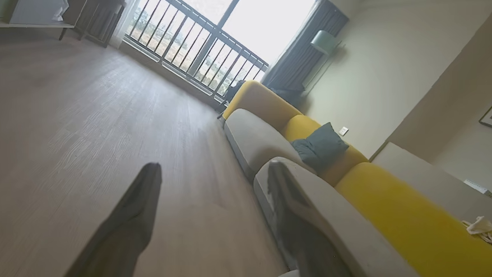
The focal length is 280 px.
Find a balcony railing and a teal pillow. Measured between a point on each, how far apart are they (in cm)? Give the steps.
Balcony railing: at (172, 33), depth: about 330.5 cm
Teal pillow: at (320, 148), depth: about 200.5 cm
Difference across the image: about 186.1 cm
Depth difference = 330.5 - 200.5 = 130.0 cm
Distance = sqrt(difference across the image^2 + depth difference^2) = sqrt(186.1^2 + 130.0^2) = 227.0 cm
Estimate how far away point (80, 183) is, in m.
0.962
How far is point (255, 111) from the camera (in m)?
2.808
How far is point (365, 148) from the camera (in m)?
2.284
